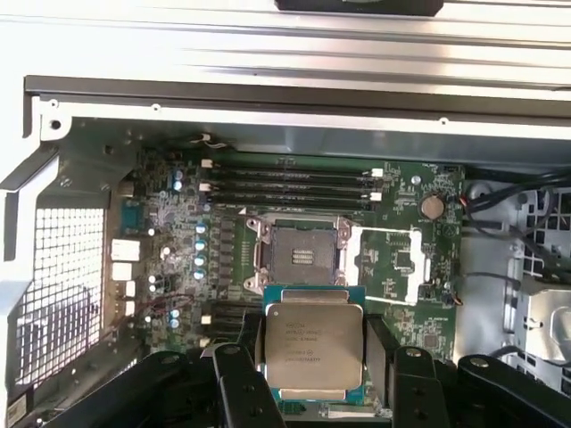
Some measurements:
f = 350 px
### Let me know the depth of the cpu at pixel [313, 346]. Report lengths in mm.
155 millimeters

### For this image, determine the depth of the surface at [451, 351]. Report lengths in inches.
12.7 inches

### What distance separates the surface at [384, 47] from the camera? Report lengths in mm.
338 millimeters

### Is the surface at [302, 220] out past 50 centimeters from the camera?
no

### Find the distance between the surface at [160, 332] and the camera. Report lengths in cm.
32.3 centimeters

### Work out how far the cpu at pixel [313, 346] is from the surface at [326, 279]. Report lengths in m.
0.164 meters

